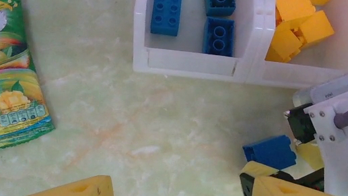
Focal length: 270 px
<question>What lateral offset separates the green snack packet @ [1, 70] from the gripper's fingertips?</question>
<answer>Left: 185 millimeters.</answer>
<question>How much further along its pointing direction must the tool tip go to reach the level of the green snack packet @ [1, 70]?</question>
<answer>About 170 millimeters.</answer>
